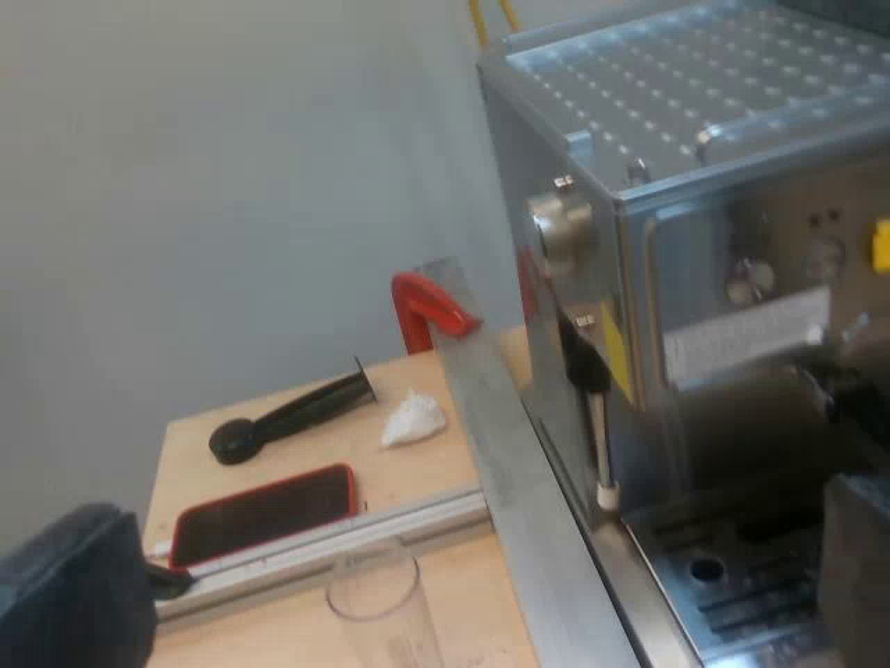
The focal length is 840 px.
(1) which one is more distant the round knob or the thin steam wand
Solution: the thin steam wand
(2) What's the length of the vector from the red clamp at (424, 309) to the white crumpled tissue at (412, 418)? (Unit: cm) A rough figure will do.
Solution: 12 cm
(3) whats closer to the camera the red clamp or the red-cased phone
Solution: the red-cased phone
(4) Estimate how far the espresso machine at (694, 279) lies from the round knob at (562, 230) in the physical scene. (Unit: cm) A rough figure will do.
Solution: 8 cm
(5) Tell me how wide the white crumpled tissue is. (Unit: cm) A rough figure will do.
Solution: 5 cm
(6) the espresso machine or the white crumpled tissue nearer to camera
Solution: the espresso machine
